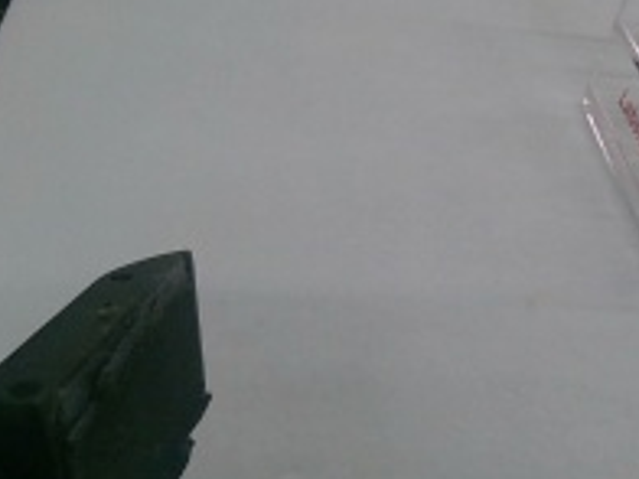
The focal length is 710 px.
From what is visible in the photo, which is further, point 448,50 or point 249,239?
point 448,50

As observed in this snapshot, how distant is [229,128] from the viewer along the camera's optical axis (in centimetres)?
22.4

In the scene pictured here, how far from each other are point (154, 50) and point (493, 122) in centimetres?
11.7

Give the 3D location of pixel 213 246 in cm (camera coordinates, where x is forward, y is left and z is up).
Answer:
(19.0, 2.7, -0.2)

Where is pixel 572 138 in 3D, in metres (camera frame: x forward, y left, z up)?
(0.236, -0.087, 0.035)

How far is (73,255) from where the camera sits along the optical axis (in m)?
0.18

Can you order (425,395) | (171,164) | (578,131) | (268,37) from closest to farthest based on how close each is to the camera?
(425,395) → (171,164) → (578,131) → (268,37)

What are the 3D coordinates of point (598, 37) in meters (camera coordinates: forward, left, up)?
(0.285, -0.115, 0.084)

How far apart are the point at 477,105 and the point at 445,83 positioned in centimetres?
1.6

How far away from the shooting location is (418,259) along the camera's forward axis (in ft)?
0.63

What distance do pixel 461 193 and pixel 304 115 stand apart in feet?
0.19

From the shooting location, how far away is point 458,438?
154 mm

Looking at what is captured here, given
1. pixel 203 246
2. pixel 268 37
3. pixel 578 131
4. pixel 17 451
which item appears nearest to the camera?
pixel 17 451

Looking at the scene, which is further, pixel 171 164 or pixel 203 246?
pixel 171 164

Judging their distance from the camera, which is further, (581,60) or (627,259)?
(581,60)

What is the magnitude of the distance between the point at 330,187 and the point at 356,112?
0.04 m

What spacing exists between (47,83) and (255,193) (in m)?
0.08

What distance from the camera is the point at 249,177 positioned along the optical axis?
0.685ft

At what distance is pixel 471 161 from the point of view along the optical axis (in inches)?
8.77

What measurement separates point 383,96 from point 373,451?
13.2 centimetres

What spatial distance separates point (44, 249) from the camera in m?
0.18

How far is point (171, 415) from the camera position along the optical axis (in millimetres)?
85

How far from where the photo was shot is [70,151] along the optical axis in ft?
0.69
